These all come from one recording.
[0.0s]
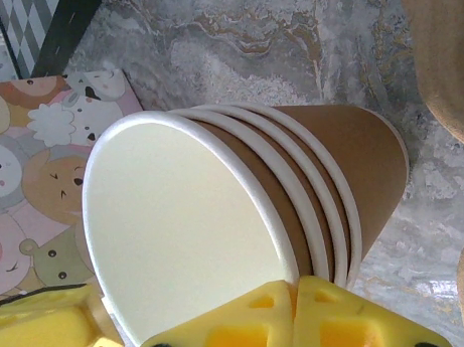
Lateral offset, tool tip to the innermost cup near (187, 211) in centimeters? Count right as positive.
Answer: -4.0
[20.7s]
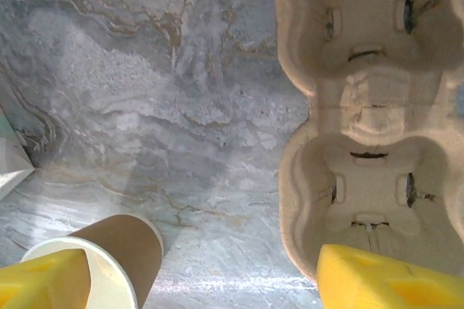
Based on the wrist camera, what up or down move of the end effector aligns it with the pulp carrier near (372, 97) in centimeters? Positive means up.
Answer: 1.6
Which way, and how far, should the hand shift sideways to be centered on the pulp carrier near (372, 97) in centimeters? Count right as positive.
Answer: 8.9
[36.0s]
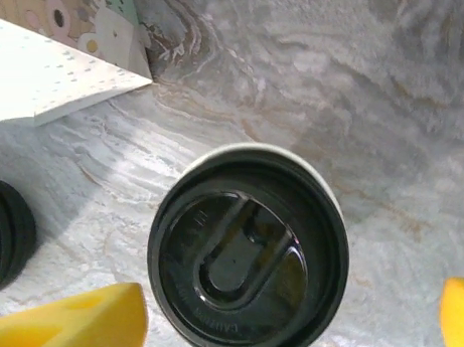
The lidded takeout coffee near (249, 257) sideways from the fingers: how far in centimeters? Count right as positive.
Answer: -1.7
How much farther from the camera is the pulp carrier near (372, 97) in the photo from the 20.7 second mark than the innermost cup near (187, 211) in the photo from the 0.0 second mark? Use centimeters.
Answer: 2.3
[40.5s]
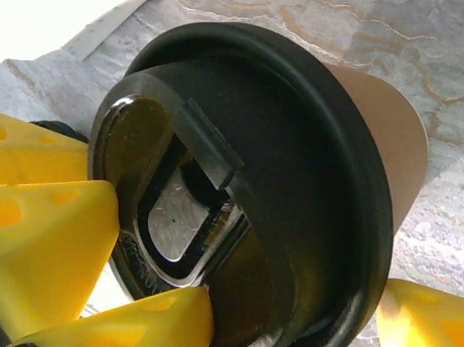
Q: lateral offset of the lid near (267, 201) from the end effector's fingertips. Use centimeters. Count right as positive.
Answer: -0.5
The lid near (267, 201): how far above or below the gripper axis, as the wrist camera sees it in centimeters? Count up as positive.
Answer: 3.3
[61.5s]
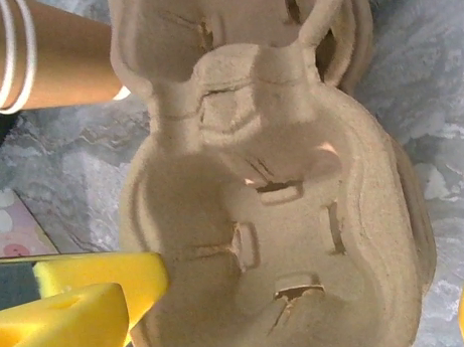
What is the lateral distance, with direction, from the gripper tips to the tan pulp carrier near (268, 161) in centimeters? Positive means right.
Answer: -0.9
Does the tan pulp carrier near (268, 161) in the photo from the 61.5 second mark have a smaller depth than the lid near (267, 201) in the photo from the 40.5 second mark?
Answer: no
